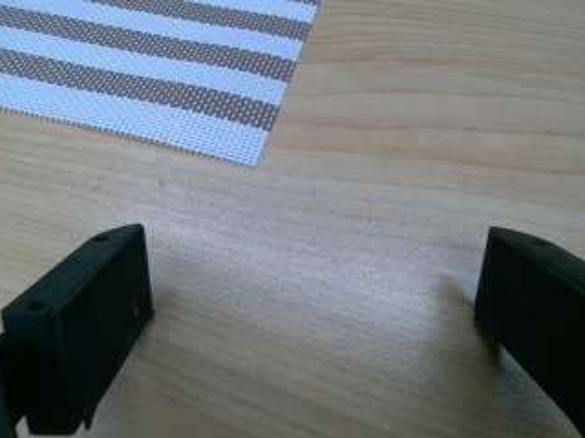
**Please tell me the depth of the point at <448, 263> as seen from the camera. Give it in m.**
0.110

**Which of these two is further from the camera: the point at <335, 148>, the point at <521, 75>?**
point at <521, 75>

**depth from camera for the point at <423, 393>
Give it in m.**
0.094

